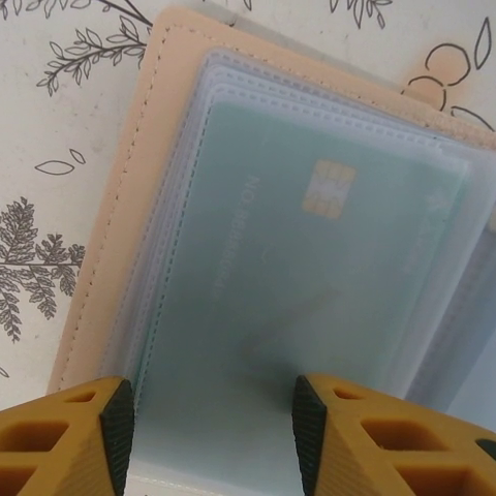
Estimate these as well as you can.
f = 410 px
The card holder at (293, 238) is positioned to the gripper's right.
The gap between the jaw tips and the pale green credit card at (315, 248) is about 4 centimeters.
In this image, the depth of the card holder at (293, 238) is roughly 9 centimeters.
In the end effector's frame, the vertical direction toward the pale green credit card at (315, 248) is up.
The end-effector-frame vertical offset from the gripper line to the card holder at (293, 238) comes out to 4 centimeters up.
